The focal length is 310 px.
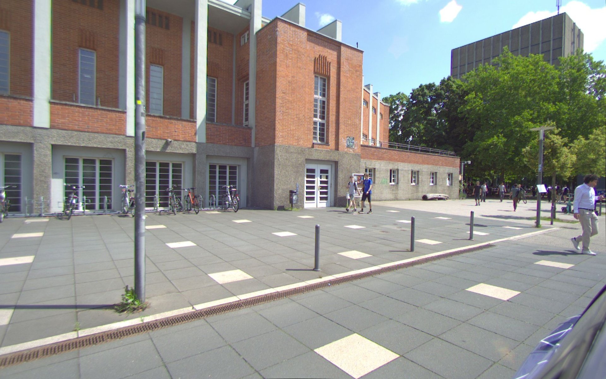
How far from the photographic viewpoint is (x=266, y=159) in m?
15.7

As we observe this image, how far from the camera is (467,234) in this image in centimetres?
980

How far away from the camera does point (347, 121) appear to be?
1796 cm

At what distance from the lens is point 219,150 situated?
1563cm

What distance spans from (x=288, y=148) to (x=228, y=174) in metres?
3.70

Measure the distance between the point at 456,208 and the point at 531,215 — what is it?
3909mm

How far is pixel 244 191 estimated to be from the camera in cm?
1696

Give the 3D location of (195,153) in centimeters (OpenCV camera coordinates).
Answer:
(-492, -148, 1493)

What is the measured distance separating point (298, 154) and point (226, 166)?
13.0 feet

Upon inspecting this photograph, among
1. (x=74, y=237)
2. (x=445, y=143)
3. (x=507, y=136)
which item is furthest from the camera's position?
(x=445, y=143)

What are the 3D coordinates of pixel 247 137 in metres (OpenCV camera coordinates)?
(-2.72, -2.46, 16.47)

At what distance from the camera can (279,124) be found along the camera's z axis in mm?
15257

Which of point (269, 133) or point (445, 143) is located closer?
point (269, 133)

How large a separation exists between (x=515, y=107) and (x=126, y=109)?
4070 cm

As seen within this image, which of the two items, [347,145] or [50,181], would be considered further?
[347,145]

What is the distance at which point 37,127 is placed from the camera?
11447 millimetres

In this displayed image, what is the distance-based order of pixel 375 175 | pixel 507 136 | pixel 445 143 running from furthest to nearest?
pixel 445 143 → pixel 507 136 → pixel 375 175

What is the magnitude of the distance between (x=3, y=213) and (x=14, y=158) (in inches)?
128

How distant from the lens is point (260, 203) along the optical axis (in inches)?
639

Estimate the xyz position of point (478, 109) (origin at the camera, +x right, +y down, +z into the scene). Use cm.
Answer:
(2217, -908, 3880)

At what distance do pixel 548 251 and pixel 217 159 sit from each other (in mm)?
13560

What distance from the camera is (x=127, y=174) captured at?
43.4ft

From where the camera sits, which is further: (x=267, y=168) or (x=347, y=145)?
(x=347, y=145)
